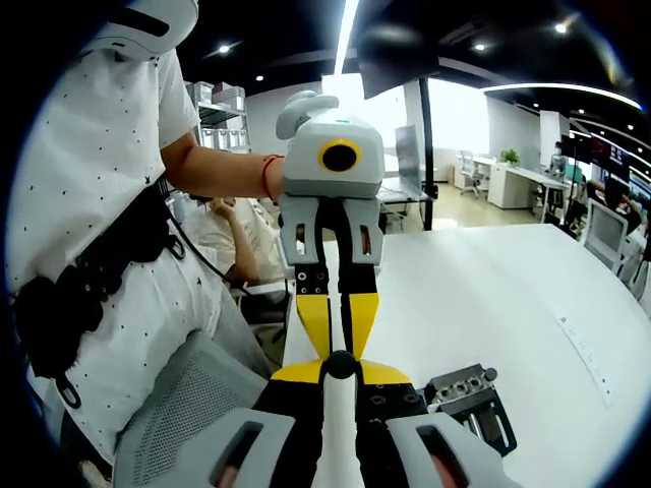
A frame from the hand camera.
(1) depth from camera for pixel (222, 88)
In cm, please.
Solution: About 210.7 centimeters.
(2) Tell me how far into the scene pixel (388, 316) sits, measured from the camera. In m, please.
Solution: Roughly 0.386 meters.
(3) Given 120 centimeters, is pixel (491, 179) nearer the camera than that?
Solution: No
